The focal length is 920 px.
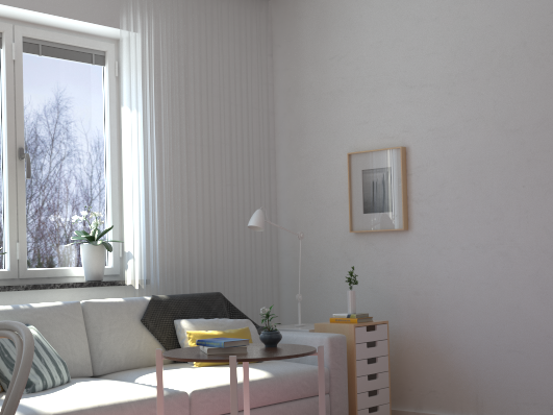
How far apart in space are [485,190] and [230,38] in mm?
2004

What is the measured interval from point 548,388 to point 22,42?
358 cm

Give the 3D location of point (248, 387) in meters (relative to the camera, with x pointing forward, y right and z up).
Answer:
(4.00, -0.12, -0.78)

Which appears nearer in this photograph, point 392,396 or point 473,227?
point 473,227

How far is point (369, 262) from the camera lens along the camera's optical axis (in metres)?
6.01

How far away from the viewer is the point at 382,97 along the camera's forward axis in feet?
19.6

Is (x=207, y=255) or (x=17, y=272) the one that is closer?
(x=17, y=272)

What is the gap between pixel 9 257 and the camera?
5206 mm

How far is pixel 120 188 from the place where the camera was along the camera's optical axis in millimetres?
5826

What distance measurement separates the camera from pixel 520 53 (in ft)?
17.5

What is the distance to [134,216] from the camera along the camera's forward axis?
216 inches

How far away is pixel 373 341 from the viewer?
5.65 metres

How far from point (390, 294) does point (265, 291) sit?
2.98 ft

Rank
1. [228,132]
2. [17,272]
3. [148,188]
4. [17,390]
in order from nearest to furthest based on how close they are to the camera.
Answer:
1. [17,390]
2. [17,272]
3. [148,188]
4. [228,132]

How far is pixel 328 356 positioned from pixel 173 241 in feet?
4.14

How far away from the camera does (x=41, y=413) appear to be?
12.4 ft

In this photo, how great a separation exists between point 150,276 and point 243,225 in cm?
87

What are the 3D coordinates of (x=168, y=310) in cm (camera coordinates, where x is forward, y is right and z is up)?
(528, -62, -59)

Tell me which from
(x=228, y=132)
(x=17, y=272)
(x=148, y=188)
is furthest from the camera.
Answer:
(x=228, y=132)

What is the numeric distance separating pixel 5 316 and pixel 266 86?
2654 mm

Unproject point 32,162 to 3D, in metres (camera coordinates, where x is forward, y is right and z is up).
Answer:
(5.40, -1.42, 0.26)

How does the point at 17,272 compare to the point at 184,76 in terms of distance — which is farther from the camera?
the point at 184,76

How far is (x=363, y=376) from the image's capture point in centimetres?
540
